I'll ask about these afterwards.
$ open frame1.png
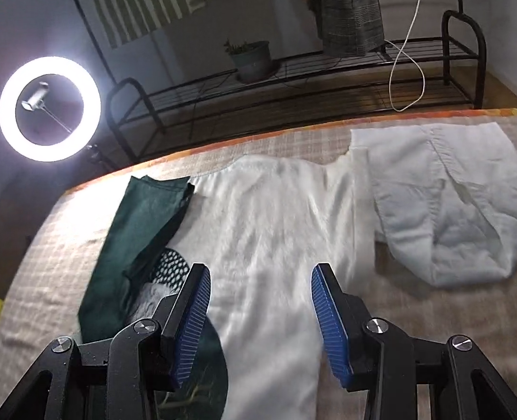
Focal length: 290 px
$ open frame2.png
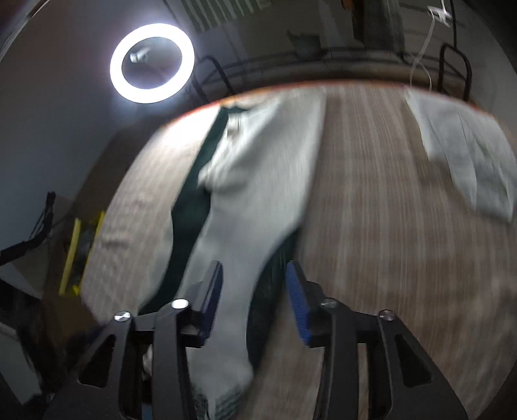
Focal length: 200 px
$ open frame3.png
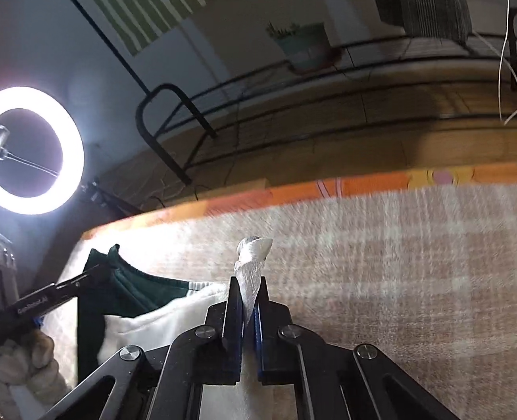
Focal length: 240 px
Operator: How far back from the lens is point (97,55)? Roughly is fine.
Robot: approximately 1027 millimeters
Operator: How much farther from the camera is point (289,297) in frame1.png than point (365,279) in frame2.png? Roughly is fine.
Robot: 133 millimeters
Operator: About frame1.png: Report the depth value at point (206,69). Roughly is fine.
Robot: approximately 1392 millimeters
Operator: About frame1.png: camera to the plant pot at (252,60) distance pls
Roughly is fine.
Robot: approximately 933 millimeters
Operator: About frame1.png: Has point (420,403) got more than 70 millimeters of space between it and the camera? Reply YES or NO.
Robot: YES
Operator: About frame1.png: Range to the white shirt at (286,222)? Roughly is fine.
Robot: approximately 379 millimeters
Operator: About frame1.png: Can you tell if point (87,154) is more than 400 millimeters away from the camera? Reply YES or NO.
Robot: YES
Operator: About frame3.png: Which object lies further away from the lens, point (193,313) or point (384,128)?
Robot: point (384,128)
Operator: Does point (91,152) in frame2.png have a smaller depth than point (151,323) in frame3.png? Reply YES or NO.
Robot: NO
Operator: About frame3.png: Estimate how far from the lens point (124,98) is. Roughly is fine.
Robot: approximately 1297 millimeters
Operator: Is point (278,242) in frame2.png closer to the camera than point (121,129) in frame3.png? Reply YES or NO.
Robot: YES
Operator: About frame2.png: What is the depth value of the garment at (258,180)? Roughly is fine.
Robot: approximately 281 millimeters
